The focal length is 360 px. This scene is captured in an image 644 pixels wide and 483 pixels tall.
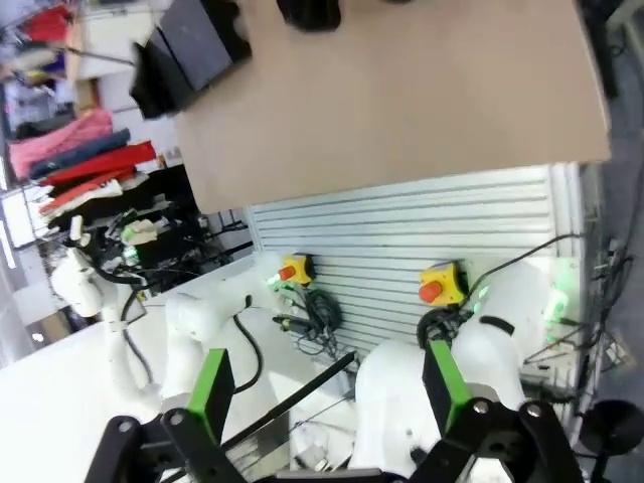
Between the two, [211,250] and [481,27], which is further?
[211,250]

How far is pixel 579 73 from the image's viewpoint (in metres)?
0.346

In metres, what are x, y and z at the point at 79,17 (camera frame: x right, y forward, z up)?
(-2.230, 2.328, 2.099)

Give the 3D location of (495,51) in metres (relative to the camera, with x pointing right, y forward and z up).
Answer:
(0.238, 0.416, 0.269)

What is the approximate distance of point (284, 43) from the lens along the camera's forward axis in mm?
682

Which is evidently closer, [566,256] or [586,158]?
[586,158]

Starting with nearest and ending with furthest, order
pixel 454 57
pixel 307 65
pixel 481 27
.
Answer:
1. pixel 481 27
2. pixel 454 57
3. pixel 307 65

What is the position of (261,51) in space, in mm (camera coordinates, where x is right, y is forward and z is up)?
(-140, 736, 439)

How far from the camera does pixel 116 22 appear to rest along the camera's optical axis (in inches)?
103.21

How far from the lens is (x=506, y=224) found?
25.05 inches

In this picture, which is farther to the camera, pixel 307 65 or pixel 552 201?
pixel 307 65

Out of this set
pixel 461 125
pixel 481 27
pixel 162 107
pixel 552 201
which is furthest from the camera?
pixel 162 107

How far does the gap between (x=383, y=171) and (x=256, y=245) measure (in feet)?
2.546

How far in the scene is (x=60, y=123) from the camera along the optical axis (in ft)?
6.093

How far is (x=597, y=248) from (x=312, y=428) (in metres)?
1.135

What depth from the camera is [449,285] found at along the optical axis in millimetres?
713

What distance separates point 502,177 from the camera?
0.609 metres

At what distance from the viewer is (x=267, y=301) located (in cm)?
116.3

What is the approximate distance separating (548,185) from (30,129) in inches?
101.90

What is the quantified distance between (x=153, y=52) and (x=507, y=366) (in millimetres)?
1139

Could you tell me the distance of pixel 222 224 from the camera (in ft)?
9.874

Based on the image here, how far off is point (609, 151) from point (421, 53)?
1.022 feet

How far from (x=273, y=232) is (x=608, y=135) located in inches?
40.07
